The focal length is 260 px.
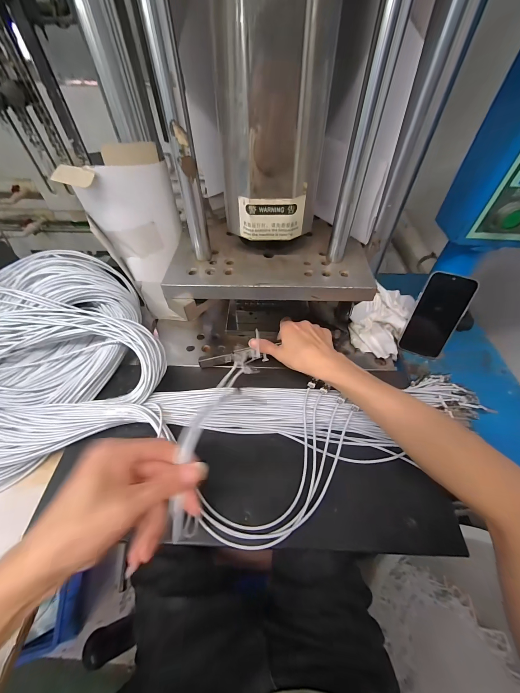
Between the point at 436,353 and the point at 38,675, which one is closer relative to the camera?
the point at 436,353

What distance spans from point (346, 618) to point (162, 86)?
2.428 feet

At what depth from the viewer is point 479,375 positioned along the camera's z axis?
1.611 feet

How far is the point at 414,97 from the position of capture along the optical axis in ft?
0.941

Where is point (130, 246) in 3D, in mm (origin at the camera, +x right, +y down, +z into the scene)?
(-204, -157, 404)

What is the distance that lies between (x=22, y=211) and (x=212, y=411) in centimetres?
219.2

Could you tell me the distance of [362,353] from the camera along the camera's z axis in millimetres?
486

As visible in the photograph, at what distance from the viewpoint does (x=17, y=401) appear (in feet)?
1.357

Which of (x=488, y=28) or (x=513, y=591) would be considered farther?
(x=488, y=28)

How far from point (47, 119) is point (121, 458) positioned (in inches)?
15.42

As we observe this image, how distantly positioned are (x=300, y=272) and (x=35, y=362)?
49.8 centimetres

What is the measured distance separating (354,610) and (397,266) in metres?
1.303

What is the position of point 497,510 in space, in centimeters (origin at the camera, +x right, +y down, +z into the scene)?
(22.9, 15.8, 24.8)

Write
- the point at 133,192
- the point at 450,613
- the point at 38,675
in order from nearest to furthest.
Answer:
the point at 133,192 → the point at 38,675 → the point at 450,613

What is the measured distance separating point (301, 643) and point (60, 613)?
0.748m

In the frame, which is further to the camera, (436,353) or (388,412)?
(436,353)

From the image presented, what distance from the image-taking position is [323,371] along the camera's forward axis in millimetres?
366

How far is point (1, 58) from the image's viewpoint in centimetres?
26.4

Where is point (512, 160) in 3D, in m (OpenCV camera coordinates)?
(0.294, -0.217, 0.300)

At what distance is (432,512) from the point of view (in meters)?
0.341

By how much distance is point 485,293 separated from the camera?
35.57 inches

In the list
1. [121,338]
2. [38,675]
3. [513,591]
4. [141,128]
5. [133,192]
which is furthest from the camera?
[38,675]

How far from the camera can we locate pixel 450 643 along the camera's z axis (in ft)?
2.285
